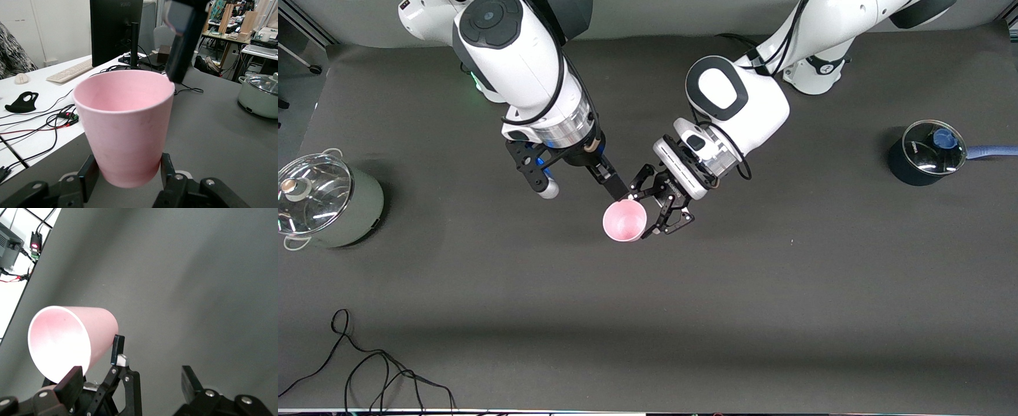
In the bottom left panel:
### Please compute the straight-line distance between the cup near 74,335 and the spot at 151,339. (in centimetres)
39.3 cm

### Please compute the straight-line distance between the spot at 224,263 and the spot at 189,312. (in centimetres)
17.4 cm

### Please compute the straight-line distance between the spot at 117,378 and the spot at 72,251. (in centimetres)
48.7 cm

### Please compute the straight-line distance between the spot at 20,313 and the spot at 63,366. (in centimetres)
60.0 cm

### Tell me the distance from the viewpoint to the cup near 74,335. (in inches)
8.2 in

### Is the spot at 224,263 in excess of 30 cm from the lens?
yes

